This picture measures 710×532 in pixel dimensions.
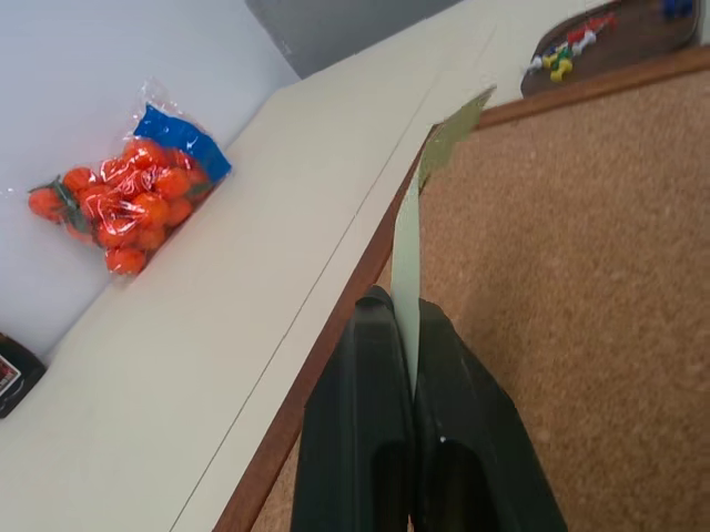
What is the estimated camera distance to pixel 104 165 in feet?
1.66

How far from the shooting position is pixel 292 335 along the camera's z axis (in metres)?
0.26

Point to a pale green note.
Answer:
[427, 166]

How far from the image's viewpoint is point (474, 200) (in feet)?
0.76

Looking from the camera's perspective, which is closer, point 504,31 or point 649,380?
point 649,380

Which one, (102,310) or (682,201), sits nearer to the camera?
(682,201)

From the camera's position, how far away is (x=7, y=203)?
19.31 inches

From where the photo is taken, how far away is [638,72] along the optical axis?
0.21 metres

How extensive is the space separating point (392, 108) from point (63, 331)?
464 millimetres

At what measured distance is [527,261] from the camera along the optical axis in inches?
7.16

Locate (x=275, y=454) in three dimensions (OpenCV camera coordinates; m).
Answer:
(-0.035, 0.081, 0.189)

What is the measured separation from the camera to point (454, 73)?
378 mm

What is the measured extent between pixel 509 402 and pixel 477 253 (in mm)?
144

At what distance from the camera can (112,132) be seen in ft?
1.87

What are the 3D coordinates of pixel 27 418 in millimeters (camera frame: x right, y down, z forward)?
(-317, 144, 416)

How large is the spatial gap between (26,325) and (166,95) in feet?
1.16

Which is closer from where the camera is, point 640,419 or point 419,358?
point 419,358

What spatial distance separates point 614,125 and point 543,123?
0.133ft
